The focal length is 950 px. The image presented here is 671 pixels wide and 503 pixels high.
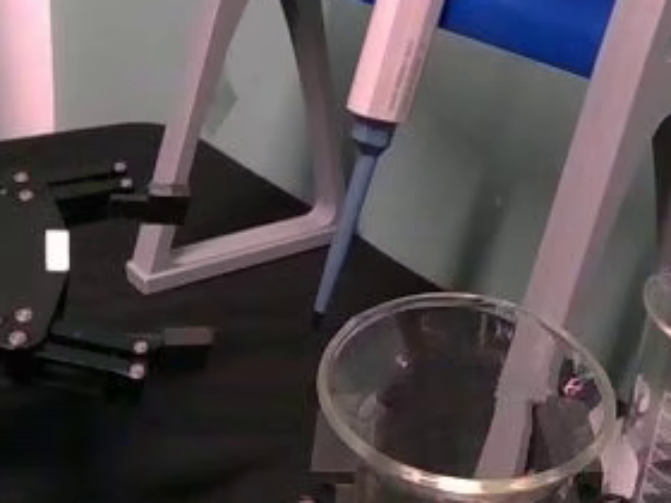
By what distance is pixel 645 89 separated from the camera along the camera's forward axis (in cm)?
34.5

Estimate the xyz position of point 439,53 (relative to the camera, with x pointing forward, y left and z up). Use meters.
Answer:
(0.587, -0.066, 0.126)

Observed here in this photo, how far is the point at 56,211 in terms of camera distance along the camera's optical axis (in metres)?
0.380

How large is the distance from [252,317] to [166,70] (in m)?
0.380

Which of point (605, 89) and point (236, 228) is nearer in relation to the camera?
point (605, 89)

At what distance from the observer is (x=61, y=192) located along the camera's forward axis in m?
0.393

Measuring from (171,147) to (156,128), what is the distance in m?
0.289

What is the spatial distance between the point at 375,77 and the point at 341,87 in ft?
0.838

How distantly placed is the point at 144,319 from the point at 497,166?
227 mm

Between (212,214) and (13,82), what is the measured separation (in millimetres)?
468

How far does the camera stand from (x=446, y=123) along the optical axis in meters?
0.598

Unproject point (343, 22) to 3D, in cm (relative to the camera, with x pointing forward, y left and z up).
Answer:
(64.2, -0.6, 15.8)

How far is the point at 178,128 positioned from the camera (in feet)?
1.863

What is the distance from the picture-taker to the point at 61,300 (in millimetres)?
361

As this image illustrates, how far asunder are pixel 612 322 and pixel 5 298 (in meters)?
0.321

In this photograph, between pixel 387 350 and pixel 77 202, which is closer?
pixel 387 350

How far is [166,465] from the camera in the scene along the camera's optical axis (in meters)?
0.457

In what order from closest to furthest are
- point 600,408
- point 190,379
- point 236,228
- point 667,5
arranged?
point 600,408
point 667,5
point 190,379
point 236,228

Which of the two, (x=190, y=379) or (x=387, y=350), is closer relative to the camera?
(x=387, y=350)

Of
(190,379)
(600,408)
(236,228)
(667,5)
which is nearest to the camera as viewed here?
(600,408)

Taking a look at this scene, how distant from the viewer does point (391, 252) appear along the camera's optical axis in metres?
0.669

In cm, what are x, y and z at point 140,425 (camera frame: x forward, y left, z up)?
(48.2, 9.4, -8.3)

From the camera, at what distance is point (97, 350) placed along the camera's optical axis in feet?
1.154
